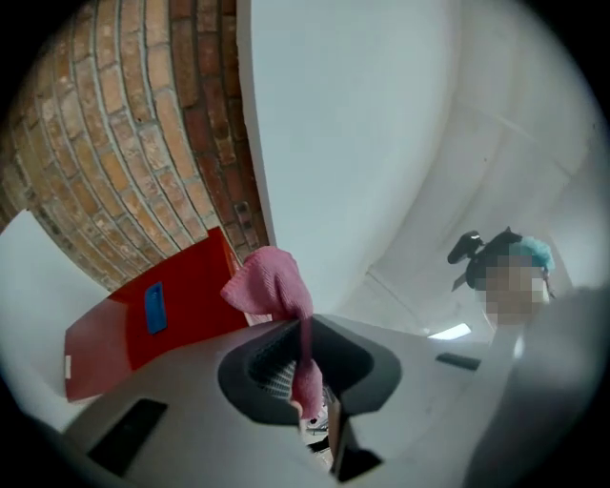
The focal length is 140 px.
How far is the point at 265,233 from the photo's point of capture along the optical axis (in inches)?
24.30

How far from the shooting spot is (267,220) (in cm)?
47.1

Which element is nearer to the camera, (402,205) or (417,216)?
(402,205)

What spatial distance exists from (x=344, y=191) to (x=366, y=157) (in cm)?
15.8

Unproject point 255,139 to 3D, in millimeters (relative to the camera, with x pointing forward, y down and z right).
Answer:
(264, -232, -103)

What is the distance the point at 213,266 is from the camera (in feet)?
0.599

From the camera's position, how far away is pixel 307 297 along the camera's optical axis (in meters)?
0.109

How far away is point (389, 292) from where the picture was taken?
1.926 metres

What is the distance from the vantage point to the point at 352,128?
347 mm

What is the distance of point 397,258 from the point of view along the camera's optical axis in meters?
1.988

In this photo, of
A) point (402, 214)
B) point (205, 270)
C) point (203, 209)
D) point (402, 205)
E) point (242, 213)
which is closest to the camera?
point (205, 270)

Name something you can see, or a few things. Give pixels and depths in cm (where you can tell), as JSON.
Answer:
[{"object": "cloth", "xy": [271, 286], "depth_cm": 10.5}, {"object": "red box", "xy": [161, 315]}]

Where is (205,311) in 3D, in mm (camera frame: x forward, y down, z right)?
(147, 82, -120)

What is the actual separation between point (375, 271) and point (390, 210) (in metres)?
1.342

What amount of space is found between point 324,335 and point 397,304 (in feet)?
7.973

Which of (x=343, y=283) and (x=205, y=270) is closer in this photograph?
(x=205, y=270)

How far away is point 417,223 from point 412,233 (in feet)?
0.582

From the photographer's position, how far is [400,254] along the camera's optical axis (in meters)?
1.916
